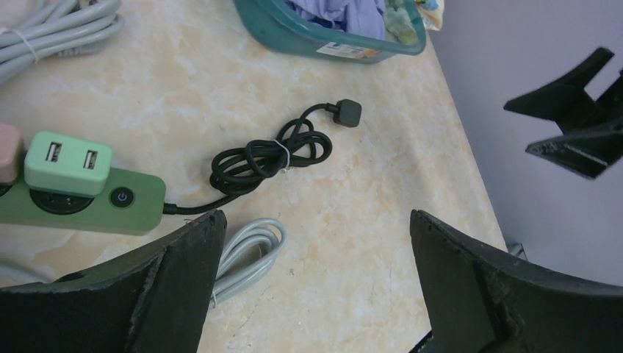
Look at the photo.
To put a marker next to the dark green socket strip on the side nearest the loose black plug at (347,112), should it go on the right or left of the dark green socket strip in the photo?
Right.

Which direction, left or right in the image, do you nudge the light green two-port plug at (68,164) to move it nearer the loose black plug at (347,112)?
Right.

With x increasing rightward, is the step dx from the dark green socket strip to the image centre positive?
Yes.

